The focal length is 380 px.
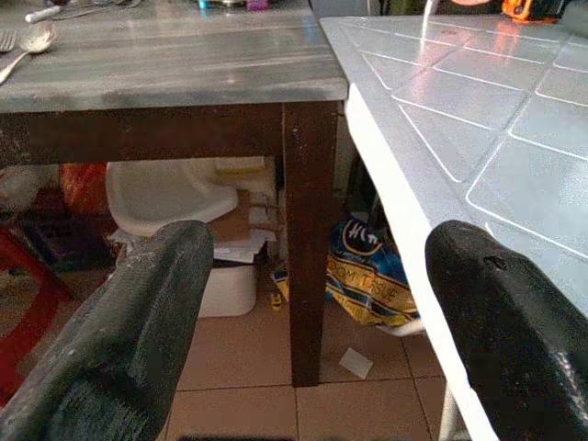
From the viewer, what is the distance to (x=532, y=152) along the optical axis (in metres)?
0.256

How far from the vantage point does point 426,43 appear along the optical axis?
0.487 meters

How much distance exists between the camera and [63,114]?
37.2 cm

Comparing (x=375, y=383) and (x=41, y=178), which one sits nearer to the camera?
(x=375, y=383)

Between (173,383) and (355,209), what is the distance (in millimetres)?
1118

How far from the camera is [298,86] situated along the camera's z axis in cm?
36.8

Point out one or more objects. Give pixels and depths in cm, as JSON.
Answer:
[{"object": "white tub", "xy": [165, 198], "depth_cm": 90.8}]

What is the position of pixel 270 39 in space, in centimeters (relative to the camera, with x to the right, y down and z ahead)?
(-3.9, -24.3, 50.0)

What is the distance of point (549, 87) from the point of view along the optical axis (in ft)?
1.176

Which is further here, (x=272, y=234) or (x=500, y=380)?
(x=272, y=234)

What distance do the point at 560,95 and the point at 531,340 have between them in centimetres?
37.2

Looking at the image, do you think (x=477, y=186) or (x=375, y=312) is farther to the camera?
(x=375, y=312)

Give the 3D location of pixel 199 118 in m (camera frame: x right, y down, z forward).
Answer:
(-0.105, -0.107, 0.393)

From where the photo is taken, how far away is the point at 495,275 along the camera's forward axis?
74 millimetres

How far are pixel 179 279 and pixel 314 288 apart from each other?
548mm

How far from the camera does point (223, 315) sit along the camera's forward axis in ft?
3.223

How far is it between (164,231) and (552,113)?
0.342 meters

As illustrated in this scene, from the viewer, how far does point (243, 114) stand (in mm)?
394
